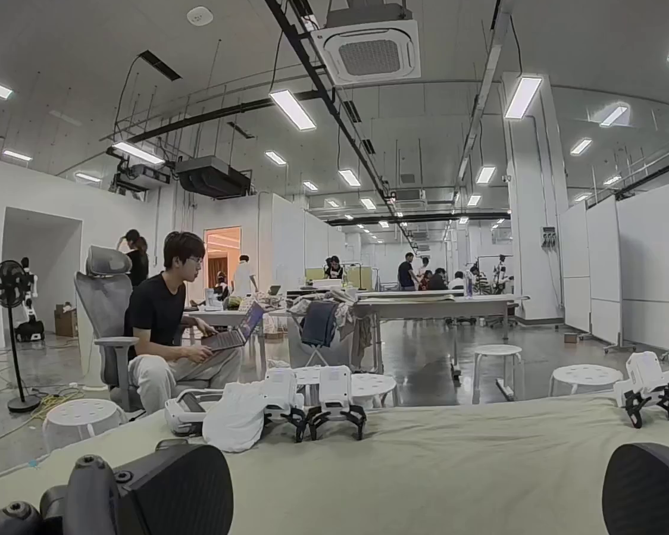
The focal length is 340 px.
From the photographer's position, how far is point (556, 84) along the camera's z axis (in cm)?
534.1

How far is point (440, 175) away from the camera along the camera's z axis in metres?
7.723

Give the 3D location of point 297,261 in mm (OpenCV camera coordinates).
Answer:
(-853, -139, 7839)

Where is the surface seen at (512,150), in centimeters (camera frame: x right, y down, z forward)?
(326.9, -230.7, 554.3)

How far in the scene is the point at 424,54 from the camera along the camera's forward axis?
208.33 inches

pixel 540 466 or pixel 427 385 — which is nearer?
pixel 540 466

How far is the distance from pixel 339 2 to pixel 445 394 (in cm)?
552.2

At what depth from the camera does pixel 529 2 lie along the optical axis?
3468 mm

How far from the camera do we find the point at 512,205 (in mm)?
5543

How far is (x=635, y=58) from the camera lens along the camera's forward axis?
367.2 centimetres

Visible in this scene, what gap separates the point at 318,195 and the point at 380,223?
71.62 inches

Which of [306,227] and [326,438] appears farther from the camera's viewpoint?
[306,227]

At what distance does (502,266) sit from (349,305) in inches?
207.16

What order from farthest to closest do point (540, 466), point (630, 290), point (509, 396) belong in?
1. point (630, 290)
2. point (509, 396)
3. point (540, 466)

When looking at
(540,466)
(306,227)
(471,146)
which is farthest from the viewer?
(306,227)

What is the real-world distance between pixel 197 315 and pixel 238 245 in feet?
16.622

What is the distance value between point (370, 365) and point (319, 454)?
6.678 feet

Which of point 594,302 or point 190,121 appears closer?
point 594,302

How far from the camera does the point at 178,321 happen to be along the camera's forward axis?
173.0 cm

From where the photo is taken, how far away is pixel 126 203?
6877 mm

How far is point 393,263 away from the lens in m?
7.659

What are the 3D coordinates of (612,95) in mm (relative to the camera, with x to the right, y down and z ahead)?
(5864, -4040, 5038)

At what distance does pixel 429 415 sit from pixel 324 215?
769.2cm
